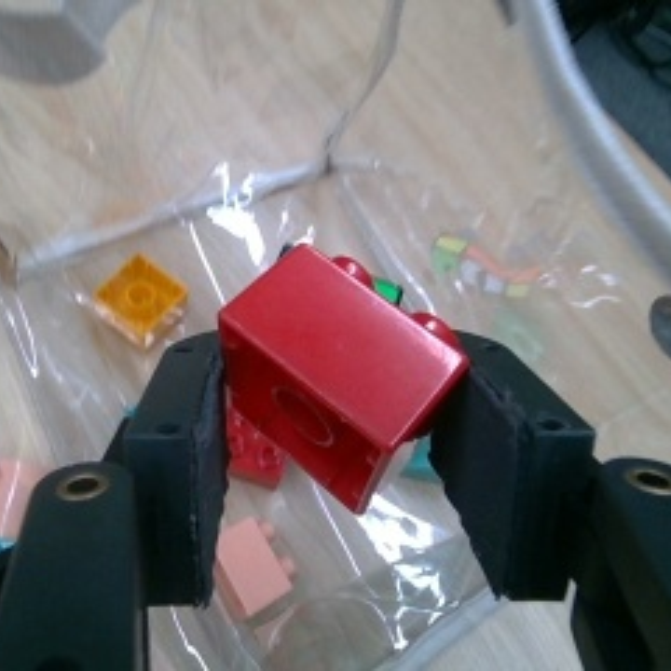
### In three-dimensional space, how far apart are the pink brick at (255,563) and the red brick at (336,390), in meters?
Around 0.161 m, point to point.

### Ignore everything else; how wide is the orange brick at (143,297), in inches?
Somewhere near 1.4 in.

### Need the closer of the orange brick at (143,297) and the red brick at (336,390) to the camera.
That would be the red brick.

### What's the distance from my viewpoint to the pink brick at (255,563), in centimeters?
Its depth is about 22.6 cm.

